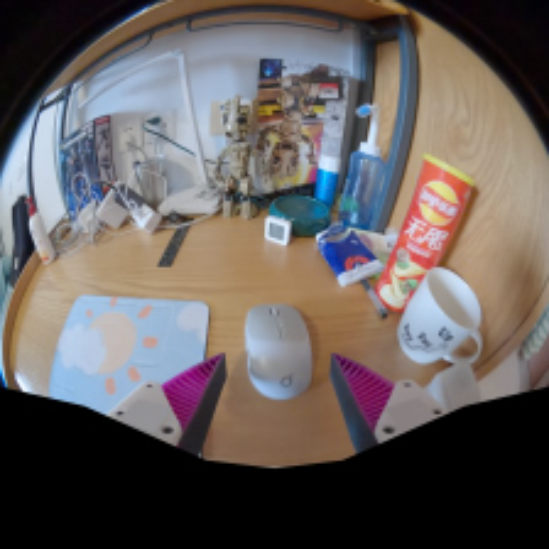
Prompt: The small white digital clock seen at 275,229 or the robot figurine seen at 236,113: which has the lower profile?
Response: small white digital clock

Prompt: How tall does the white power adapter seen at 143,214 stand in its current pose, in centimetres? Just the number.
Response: 9.6

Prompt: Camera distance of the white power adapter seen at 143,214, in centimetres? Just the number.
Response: 35.7

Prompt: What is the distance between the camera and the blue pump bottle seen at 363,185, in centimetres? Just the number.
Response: 34.4

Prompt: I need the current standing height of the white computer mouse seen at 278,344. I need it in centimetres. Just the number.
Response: 4.0

